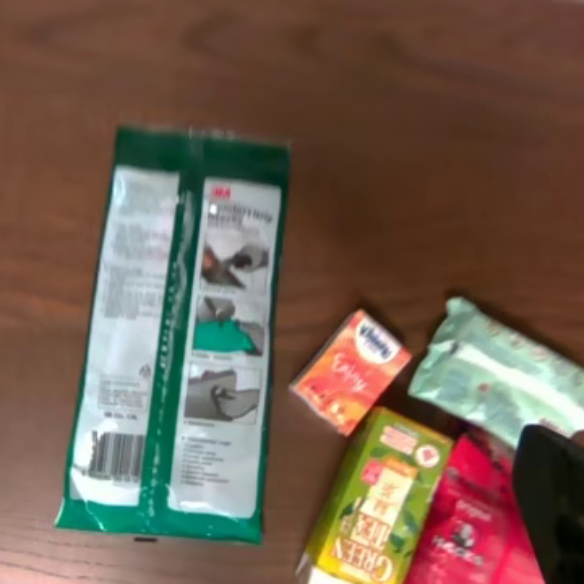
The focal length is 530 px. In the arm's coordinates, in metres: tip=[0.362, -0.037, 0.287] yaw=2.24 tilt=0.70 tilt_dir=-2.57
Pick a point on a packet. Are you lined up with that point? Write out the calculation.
Packet: at (166, 453)
Where the gripper would land, going straight down: (205, 445)
Error right in the picture ≈ -0.027 m
Error up in the picture ≈ -0.005 m
Picture right, in the arm's axes = (cos(yaw), sin(yaw)) = (cos(2.24), sin(2.24)) = (-0.620, 0.784)
Picture up, in the arm's axes = (-sin(yaw), cos(yaw)) = (-0.784, -0.620)
Move = error right · picture right + error up · picture up = -0.027 · (-0.620, 0.784) + (-0.005) · (-0.784, -0.620) = (0.021, -0.018) m
Target = tip + move = (0.362, -0.037) + (0.021, -0.018) = (0.383, -0.055) m
Length of the move = √(0.021² + (-0.018)²) = 0.028 m
Lined up (within 0.02 m)? 0.028 ≥ 0.02, so no
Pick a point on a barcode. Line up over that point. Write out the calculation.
Barcode: at (115, 464)
Where the gripper would land, going straight down: (205, 445)
Error right in the picture ≈ -0.061 m
Error up in the picture ≈ -0.012 m
Picture right, in the arm's axes = (cos(yaw), sin(yaw)) = (cos(2.24), sin(2.24)) = (-0.620, 0.784)
Picture up, in the arm's axes = (-sin(yaw), cos(yaw)) = (-0.784, -0.620)
Move = error right · picture right + error up · picture up = -0.061 · (-0.620, 0.784) + (-0.012) · (-0.784, -0.620) = (0.047, -0.040) m
Target = tip + move = (0.362, -0.037) + (0.047, -0.040) = (0.409, -0.077) m
Length of the move = √(0.047² + (-0.040)²) = 0.062 m
Lined up before moving (within 0.02 m)? 0.062 ≥ 0.02, so no
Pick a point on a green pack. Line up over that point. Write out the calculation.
Green pack: at (367, 529)
Where the gripper would land, going straight down: (205, 445)
Error right in the picture ≈ 0.106 m
Error up in the picture ≈ -0.052 m
Picture right, in the arm's axes = (cos(yaw), sin(yaw)) = (cos(2.24), sin(2.24)) = (-0.620, 0.784)
Picture up, in the arm's axes = (-sin(yaw), cos(yaw)) = (-0.784, -0.620)
Move = error right · picture right + error up · picture up = 0.106 · (-0.620, 0.784) + (-0.052) · (-0.784, -0.620) = (-0.025, 0.115) m
Target = tip + move = (0.362, -0.037) + (-0.025, 0.115) = (0.337, 0.078) m
Length of the move = √((-0.025)² + 0.115²) = 0.118 m
Lined up before moving (within 0.02 m)? 0.118 ≥ 0.02, so no
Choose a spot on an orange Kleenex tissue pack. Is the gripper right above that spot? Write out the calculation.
Orange Kleenex tissue pack: at (360, 359)
Where the gripper would land, going straight down: (205, 445)
Error right in the picture ≈ 0.108 m
Error up in the picture ≈ 0.059 m
Picture right, in the arm's axes = (cos(yaw), sin(yaw)) = (cos(2.24), sin(2.24)) = (-0.620, 0.784)
Picture up, in the arm's axes = (-sin(yaw), cos(yaw)) = (-0.784, -0.620)
Move = error right · picture right + error up · picture up = 0.108 · (-0.620, 0.784) + 0.059 · (-0.784, -0.620) = (-0.113, 0.048) m
Target = tip + move = (0.362, -0.037) + (-0.113, 0.048) = (0.249, 0.011) m
Length of the move = √((-0.113)² + 0.048²) = 0.123 m
Lined up (within 0.02 m)? 0.123 ≥ 0.02, so no
